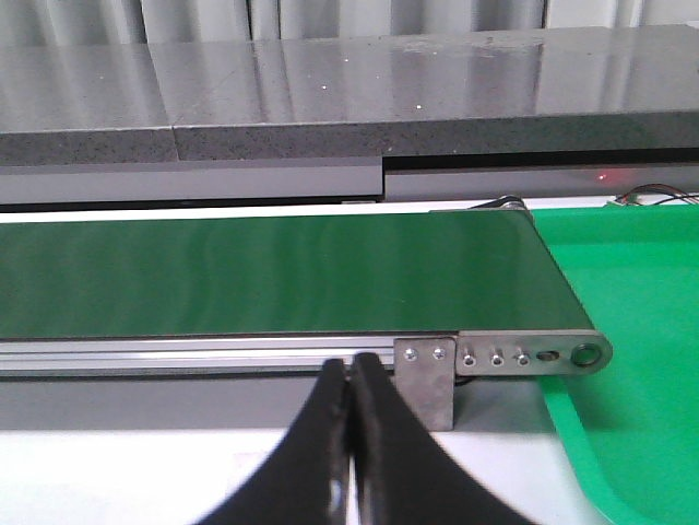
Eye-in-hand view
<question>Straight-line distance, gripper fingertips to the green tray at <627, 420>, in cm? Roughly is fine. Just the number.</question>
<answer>27</answer>
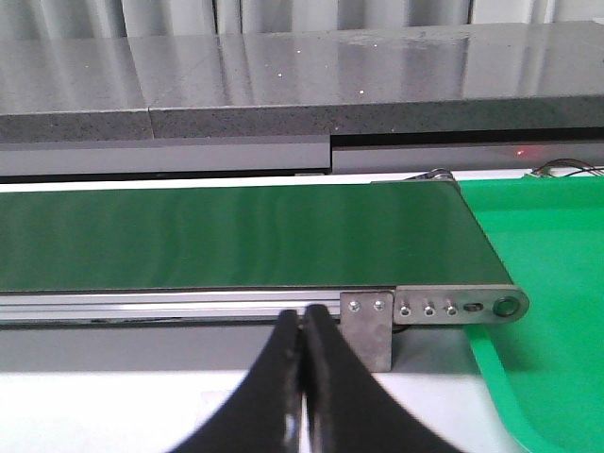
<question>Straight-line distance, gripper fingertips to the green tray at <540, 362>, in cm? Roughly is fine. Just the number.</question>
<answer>27</answer>
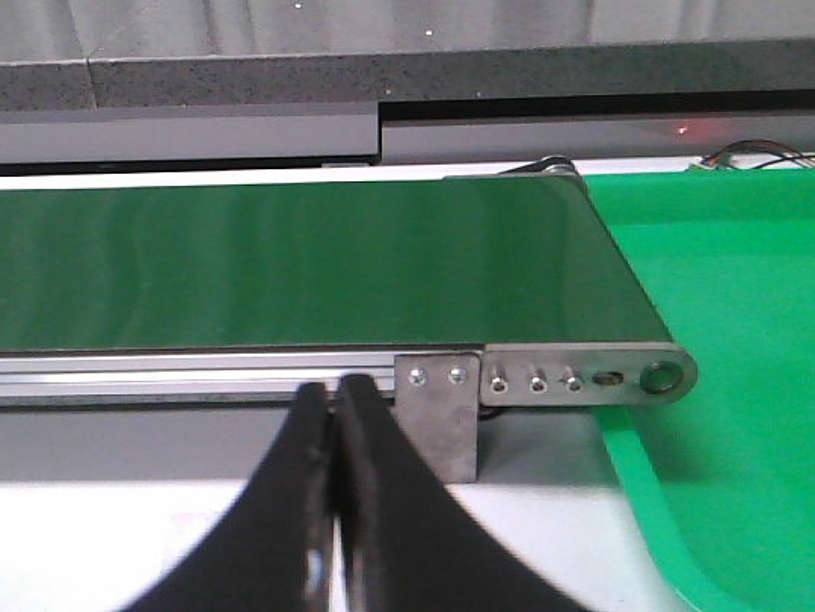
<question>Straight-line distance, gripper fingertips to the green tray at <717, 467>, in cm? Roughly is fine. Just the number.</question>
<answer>27</answer>
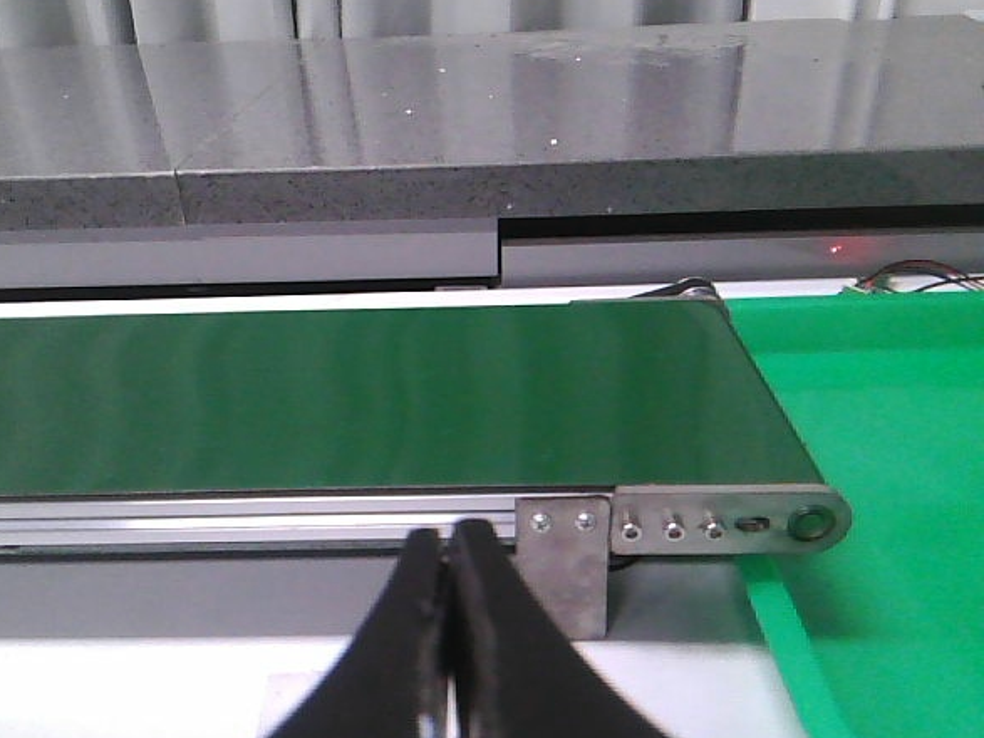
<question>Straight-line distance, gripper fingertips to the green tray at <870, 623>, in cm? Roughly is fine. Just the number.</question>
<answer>27</answer>
